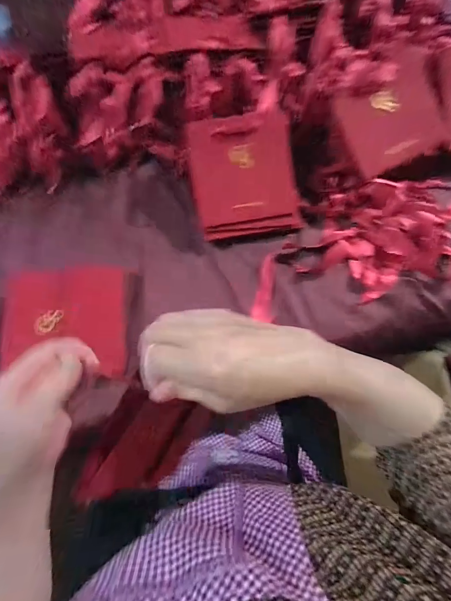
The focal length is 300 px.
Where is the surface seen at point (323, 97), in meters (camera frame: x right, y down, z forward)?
(0.144, -0.298, 0.439)

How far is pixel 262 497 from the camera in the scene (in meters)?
0.30

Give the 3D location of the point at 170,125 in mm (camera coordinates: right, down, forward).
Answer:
(-86, -272, 464)

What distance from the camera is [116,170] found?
473mm

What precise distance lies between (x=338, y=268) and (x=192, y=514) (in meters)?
0.36

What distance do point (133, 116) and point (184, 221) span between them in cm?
17.5

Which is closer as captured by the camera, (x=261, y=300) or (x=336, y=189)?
(x=261, y=300)

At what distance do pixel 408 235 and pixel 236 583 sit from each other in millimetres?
452

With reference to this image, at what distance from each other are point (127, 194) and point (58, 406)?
0.35 meters

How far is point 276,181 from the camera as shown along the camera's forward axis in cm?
44.0

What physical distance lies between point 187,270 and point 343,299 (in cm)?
22.5

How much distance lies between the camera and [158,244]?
42.9 centimetres

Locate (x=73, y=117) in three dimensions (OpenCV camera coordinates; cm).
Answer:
(-21.8, -26.1, 42.8)

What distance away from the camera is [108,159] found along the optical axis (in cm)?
46.3

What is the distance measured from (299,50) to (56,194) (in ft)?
1.49

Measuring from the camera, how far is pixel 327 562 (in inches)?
8.55

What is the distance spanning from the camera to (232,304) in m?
0.42

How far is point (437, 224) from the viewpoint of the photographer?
0.43m

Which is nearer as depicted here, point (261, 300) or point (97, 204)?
point (261, 300)

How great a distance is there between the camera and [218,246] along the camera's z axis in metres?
0.44
